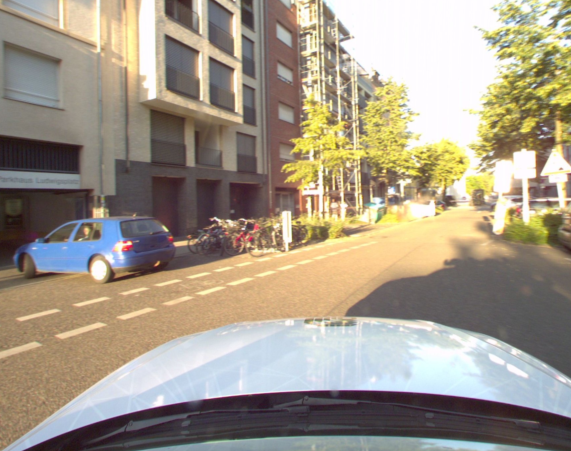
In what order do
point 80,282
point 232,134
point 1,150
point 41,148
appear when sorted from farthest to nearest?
1. point 232,134
2. point 41,148
3. point 1,150
4. point 80,282

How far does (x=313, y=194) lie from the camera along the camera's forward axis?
73.1 ft

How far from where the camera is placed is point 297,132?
23.1 m

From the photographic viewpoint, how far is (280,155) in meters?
21.8

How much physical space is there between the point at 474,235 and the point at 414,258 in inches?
257

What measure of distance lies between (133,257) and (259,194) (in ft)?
42.8

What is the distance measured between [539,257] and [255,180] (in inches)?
587

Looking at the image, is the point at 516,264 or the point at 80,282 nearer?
the point at 516,264

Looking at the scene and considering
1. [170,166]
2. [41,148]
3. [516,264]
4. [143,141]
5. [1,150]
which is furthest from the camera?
[170,166]

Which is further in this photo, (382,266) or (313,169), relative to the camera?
(313,169)

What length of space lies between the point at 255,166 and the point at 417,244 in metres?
11.8

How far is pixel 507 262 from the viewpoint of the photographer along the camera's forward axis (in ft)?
22.4

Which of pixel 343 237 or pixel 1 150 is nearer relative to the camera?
pixel 1 150

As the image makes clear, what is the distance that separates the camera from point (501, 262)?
6.85 metres

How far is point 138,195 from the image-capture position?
13589 millimetres

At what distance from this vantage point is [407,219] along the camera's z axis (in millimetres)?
22454

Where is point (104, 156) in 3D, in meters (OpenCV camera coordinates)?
(-6.47, -2.54, 12.51)

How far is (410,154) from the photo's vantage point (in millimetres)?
21242

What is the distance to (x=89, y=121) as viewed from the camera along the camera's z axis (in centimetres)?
1198

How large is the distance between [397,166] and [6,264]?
67.8 feet

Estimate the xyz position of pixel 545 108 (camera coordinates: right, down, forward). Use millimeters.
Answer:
(10648, -4672, 11517)

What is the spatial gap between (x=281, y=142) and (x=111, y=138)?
434 inches

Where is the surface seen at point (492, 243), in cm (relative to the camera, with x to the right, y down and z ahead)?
(690, 61, 1000)
